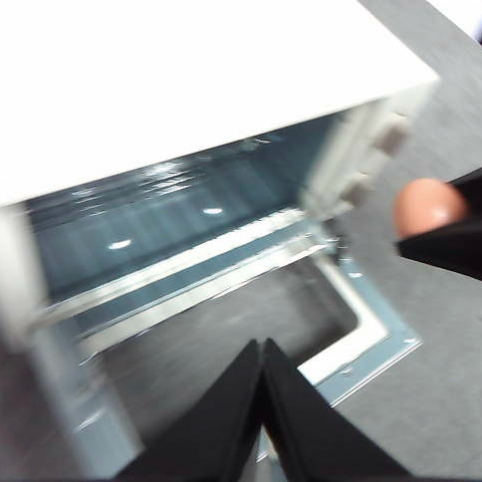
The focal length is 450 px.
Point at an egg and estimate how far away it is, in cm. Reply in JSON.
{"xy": [428, 205], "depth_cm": 26.8}
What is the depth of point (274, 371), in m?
0.10
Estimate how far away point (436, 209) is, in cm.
26.6
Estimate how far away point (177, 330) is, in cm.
41.5
